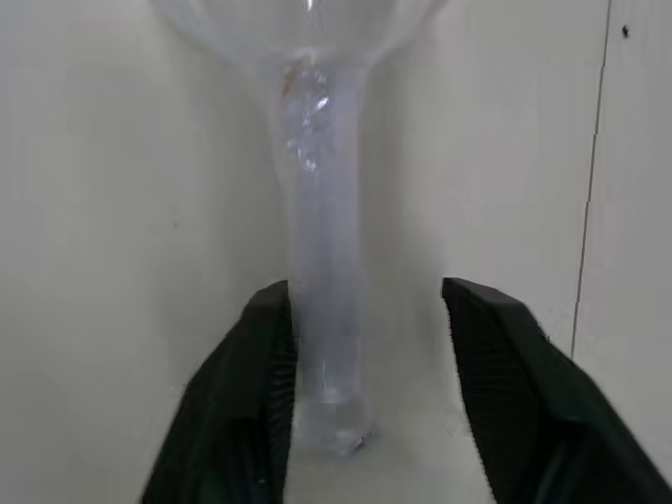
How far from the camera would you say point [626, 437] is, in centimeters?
6.2
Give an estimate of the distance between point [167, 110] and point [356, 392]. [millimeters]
79
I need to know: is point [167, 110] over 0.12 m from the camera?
Nope.
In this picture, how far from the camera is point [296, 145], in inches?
3.3
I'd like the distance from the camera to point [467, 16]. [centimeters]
10.1
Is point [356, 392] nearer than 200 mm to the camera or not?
Yep.
